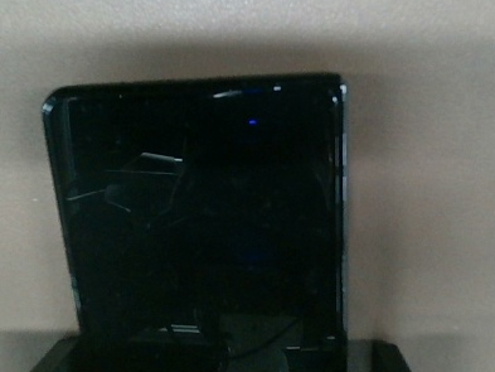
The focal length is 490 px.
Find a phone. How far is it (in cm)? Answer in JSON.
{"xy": [202, 188], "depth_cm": 11.6}
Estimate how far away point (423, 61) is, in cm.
12.0
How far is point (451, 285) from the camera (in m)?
0.14
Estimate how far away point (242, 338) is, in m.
0.13
